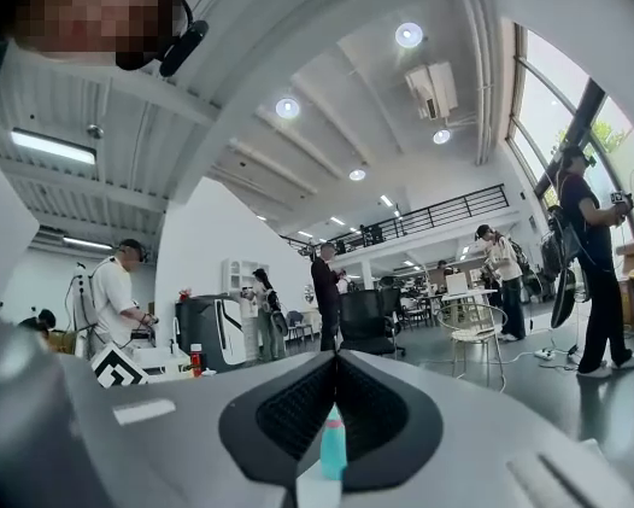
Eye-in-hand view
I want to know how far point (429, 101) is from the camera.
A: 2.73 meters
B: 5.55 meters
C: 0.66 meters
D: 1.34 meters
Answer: A
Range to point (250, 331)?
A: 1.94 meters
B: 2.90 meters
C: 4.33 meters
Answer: B
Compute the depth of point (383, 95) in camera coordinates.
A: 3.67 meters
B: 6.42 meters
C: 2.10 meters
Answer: A
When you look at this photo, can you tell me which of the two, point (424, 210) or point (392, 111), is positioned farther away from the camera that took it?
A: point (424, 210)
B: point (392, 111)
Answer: A
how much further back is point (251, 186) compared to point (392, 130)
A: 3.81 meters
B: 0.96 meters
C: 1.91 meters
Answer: C
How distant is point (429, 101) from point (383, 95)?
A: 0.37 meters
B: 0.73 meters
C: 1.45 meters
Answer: C
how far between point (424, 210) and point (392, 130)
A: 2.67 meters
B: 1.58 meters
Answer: A
